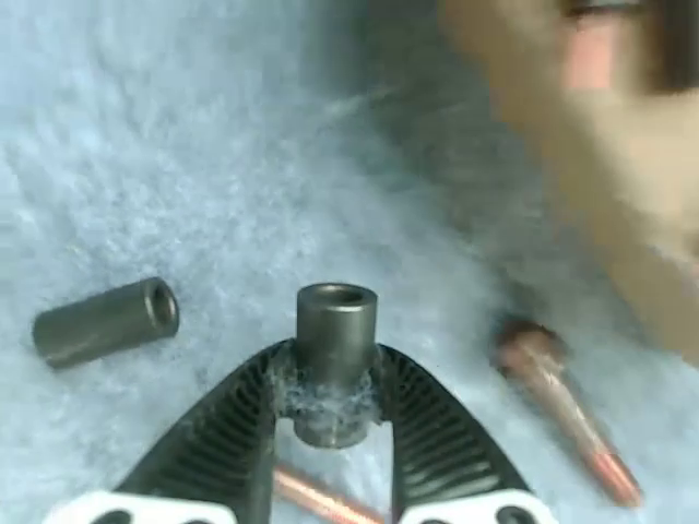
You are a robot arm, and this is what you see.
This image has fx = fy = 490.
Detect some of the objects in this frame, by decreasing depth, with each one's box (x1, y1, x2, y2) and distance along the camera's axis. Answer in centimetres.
1. copper bolt: [273, 464, 384, 524], 15.5 cm
2. copper bolt: [497, 323, 643, 508], 14.2 cm
3. cardboard box: [442, 0, 699, 365], 9.6 cm

